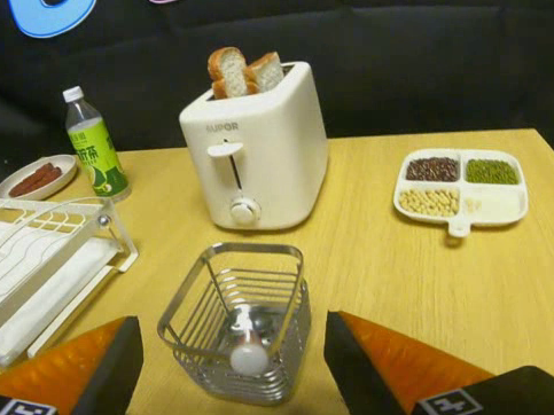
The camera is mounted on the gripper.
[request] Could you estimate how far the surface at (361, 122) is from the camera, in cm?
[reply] The distance from the camera to the surface at (361, 122) comes out to 68.1 cm.
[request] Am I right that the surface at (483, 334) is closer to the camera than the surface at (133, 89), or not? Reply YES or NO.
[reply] YES
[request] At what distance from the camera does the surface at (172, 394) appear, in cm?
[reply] In this image, the depth of the surface at (172, 394) is roughly 25.2 cm.
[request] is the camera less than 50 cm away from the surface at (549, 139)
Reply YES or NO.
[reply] NO
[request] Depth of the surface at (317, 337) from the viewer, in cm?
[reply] The scene depth at the surface at (317, 337) is 28.7 cm.
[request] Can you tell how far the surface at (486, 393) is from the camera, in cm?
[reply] The range from the camera to the surface at (486, 393) is 7.5 cm.
